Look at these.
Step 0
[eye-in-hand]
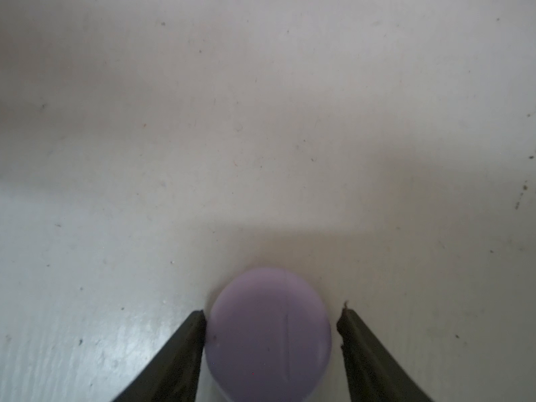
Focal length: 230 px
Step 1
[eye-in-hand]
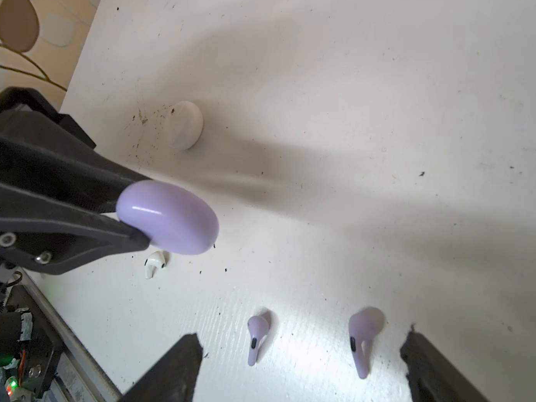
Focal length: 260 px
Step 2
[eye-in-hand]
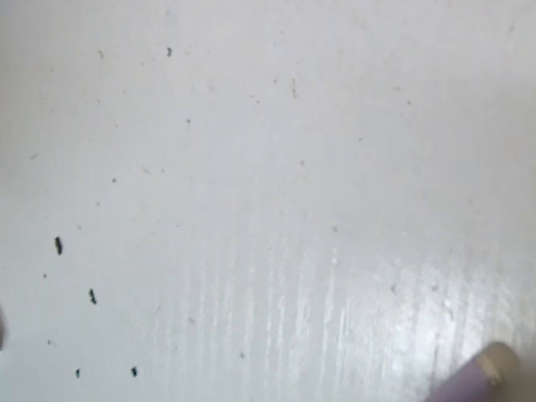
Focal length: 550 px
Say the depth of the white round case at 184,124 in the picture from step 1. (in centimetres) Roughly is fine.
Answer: About 28 cm from the camera.
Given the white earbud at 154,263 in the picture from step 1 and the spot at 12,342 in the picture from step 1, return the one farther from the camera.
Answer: The spot at 12,342 in the picture from step 1 lies farther out.
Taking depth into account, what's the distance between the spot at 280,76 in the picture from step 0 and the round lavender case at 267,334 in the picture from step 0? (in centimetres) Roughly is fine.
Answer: My estimate is 11 cm.
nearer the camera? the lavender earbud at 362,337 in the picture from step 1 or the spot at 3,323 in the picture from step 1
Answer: It's the lavender earbud at 362,337 in the picture from step 1.
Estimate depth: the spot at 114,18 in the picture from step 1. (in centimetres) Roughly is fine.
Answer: Somewhere near 53 cm.
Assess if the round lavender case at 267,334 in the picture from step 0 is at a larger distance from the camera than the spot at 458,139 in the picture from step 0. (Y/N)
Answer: N
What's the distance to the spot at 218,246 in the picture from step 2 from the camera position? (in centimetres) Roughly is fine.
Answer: Roughly 14 cm from the viewpoint.
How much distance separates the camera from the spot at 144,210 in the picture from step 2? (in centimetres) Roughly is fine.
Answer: Estimated at 16 cm.
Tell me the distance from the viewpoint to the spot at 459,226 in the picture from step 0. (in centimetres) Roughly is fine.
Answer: The spot at 459,226 in the picture from step 0 sits about 11 cm away.
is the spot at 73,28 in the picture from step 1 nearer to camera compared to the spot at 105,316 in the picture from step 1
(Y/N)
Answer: N
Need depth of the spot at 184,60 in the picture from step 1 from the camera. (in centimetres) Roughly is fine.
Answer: It's 34 cm away.
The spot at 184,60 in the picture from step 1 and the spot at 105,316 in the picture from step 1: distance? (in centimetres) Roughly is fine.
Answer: Roughly 30 cm.
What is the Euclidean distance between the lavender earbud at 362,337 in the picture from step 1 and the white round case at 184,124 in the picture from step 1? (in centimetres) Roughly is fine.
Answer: roughly 24 cm
